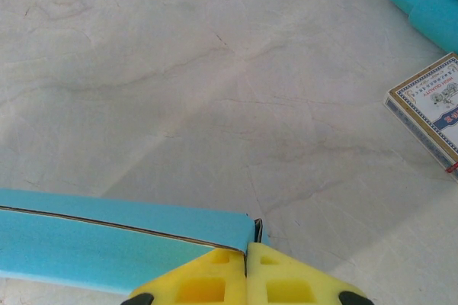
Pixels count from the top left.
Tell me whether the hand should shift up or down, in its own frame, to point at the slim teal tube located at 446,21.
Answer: Up
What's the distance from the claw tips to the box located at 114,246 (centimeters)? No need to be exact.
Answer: 4 centimeters
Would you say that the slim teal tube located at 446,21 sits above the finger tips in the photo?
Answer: Yes
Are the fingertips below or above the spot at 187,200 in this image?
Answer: Below
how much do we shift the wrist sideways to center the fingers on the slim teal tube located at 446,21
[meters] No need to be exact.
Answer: Right: 0.15 meters
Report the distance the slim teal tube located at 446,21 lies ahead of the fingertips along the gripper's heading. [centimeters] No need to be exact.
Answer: 18 centimeters
